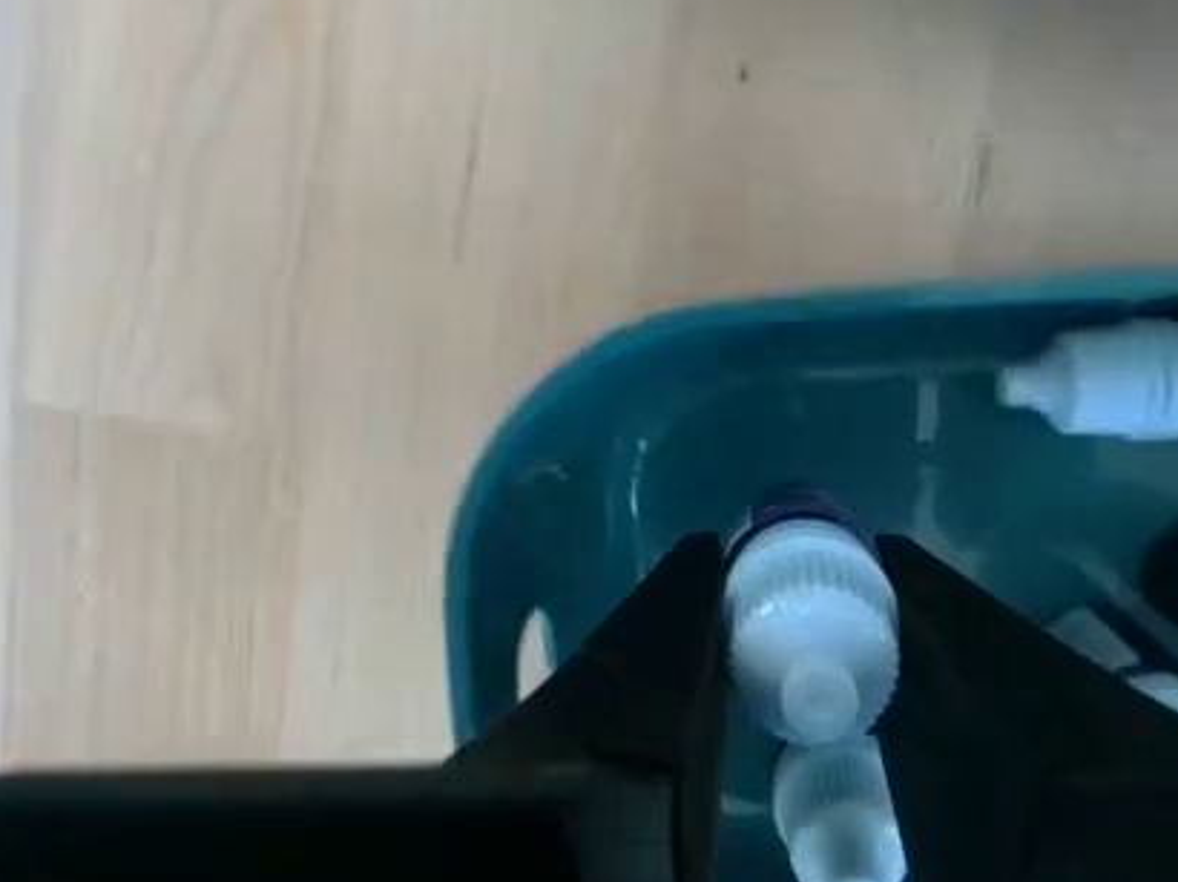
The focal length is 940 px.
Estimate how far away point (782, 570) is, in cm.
8.6
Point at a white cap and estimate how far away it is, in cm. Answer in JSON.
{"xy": [811, 599], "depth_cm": 8.2}
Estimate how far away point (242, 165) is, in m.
0.140
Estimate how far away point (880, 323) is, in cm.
13.4
